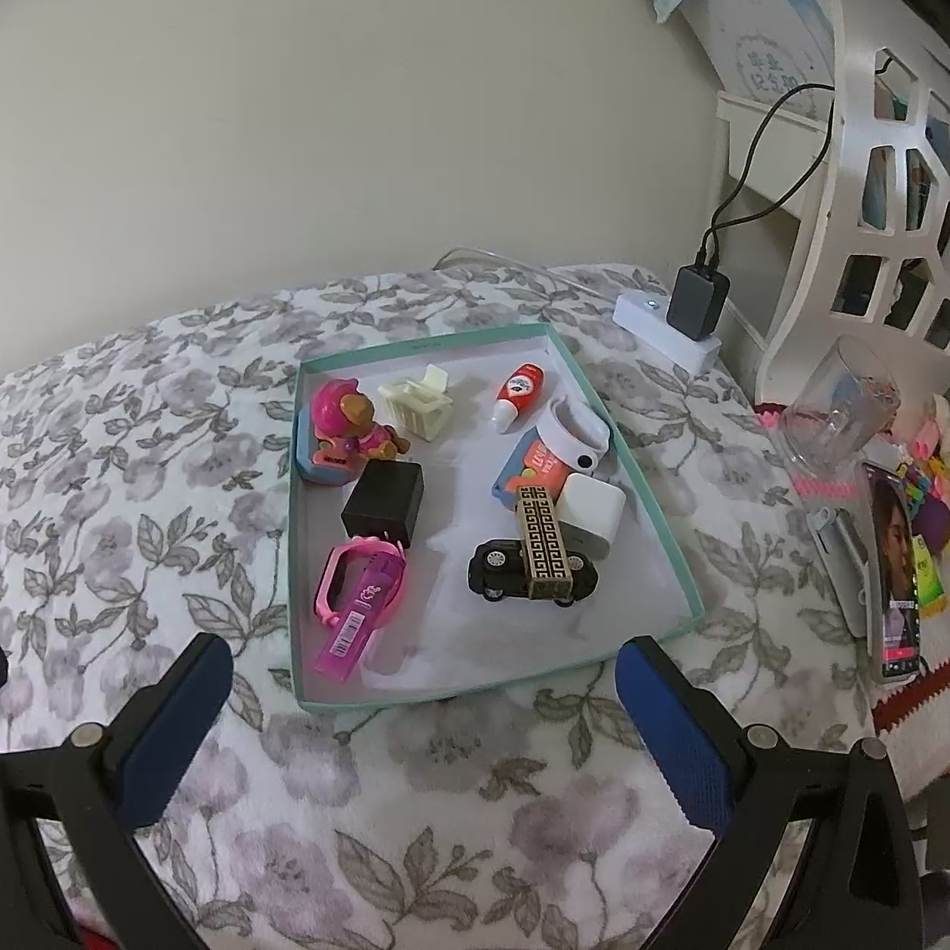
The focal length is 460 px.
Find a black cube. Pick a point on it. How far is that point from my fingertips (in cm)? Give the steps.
Where the fingertips would meet: at (424, 627), depth: about 12.9 cm
Black cube: at (386, 502), depth: about 28.7 cm
Forward = object depth - fingertip depth = 28.7 - 12.9 = 15.8 cm
Right of the fingertips: about -2.2 cm
Down from the fingertips: about -3.5 cm
Straight-line distance = sqrt(forward^2 + right^2 + down^2) = sqrt(15.8^2 + (-2.2)^2 + (-3.5)^2) = 16.3 cm
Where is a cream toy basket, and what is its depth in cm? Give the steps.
Pixel: (419, 402)
Opposite edges: (394, 417), (448, 395)
Apparent size = sqrt((448 - 394)^2 + (417 - 395)^2) = 58 px
Physical size: about 4.5 cm
Depth = focal length * physical size / apparent size = 460 * 4.5 / 58 = 35.7 cm
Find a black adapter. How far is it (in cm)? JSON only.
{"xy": [698, 302], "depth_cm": 33.9}
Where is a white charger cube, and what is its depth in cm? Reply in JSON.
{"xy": [593, 513], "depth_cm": 26.9}
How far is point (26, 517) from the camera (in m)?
0.36
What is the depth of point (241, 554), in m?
0.31
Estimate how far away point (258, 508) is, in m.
0.33
